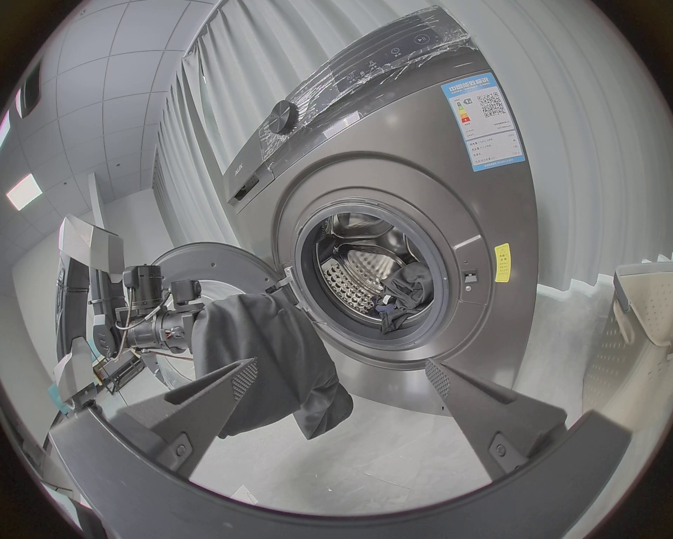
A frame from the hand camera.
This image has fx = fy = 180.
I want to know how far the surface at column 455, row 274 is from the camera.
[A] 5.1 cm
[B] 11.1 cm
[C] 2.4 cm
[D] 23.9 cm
D
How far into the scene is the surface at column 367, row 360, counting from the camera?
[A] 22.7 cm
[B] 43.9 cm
B
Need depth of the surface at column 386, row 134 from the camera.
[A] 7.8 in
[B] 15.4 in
A
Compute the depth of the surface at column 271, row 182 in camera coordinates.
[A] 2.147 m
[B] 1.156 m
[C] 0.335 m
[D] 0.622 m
C
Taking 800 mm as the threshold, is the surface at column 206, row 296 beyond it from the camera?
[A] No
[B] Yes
A
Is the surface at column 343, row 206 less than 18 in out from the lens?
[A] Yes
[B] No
A
